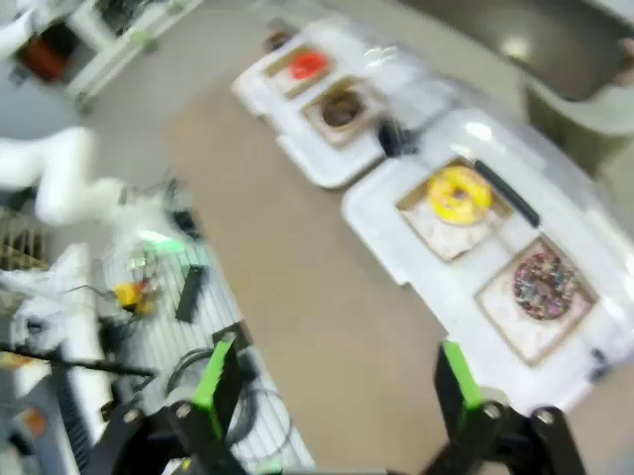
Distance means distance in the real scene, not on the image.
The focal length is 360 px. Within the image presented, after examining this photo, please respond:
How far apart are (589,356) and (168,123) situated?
3.568 ft

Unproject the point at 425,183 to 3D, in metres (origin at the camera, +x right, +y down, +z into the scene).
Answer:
(0.168, -0.096, 0.539)

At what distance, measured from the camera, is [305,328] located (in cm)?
56.0

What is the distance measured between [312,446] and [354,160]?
18.96 inches

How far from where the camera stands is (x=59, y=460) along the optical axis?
73.2 centimetres

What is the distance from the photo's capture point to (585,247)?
1.386ft

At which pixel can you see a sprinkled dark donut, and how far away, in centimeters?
[543,286], 40.5 centimeters

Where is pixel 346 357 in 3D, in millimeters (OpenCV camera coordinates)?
(42, 168, 517)

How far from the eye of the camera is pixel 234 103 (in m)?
0.83

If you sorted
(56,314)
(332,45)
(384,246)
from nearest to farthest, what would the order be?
(384,246)
(332,45)
(56,314)

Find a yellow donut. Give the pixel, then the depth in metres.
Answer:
(461, 194), 0.507 metres

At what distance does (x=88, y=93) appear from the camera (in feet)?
10.84

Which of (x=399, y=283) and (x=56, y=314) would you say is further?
(x=56, y=314)

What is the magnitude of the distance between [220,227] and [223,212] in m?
0.03

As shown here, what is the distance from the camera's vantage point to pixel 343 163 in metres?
0.64

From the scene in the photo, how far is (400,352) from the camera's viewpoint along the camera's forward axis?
0.49m

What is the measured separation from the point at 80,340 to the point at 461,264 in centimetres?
104.0

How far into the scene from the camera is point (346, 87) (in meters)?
0.68

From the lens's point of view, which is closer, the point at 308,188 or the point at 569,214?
the point at 569,214
